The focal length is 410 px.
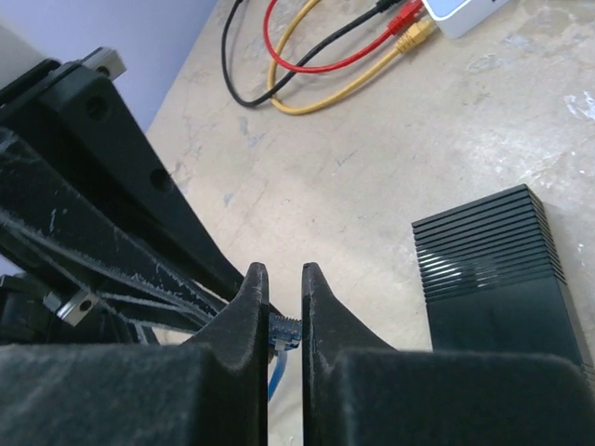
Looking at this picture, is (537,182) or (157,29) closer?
(537,182)

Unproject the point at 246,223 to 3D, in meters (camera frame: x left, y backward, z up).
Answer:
(0.051, -0.407, -0.001)

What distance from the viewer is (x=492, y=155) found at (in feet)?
0.831

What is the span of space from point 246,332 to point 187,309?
0.067 metres

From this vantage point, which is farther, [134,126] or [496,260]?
[496,260]

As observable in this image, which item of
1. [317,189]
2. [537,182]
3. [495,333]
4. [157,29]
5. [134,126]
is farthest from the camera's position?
[157,29]

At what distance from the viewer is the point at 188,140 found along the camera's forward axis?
0.565 m

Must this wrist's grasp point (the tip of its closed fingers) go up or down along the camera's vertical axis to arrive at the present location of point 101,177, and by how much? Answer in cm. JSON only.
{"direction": "up", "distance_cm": 4.4}

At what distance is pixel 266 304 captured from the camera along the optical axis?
0.382 feet

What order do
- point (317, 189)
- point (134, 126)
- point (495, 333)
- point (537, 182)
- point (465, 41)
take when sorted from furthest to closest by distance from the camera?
point (317, 189) → point (465, 41) → point (537, 182) → point (495, 333) → point (134, 126)

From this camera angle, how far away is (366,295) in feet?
0.926

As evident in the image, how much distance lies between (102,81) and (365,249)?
0.211 meters

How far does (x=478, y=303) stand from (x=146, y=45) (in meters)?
0.678

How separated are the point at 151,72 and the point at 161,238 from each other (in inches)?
25.27

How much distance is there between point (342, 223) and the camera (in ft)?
1.048

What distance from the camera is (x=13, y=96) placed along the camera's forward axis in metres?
0.130

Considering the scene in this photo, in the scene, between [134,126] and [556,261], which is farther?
[556,261]

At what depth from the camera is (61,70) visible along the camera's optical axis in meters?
0.133

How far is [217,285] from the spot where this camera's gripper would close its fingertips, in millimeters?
29

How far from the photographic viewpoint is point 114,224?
0.138 metres

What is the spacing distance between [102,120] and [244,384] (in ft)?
0.351

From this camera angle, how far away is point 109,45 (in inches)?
25.55

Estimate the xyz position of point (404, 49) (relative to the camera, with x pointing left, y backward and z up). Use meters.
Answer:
(-0.085, -0.324, 0.138)

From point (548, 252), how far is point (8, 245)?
226 millimetres

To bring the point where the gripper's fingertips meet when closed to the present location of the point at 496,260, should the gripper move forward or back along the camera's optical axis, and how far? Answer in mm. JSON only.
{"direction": "forward", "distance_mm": 57}

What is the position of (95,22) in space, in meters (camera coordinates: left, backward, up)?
(0.318, -0.627, 0.314)

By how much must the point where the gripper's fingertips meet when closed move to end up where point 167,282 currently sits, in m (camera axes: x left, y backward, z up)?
(0.042, 0.004, 0.007)
